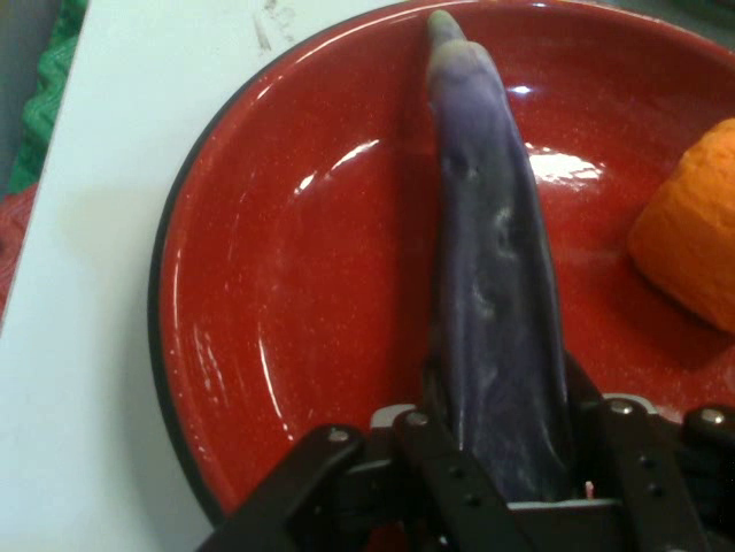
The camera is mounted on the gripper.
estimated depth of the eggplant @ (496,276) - 191 mm
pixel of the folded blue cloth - folded blue cloth not visible
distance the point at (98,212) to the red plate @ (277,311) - 73 mm
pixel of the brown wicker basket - brown wicker basket not visible
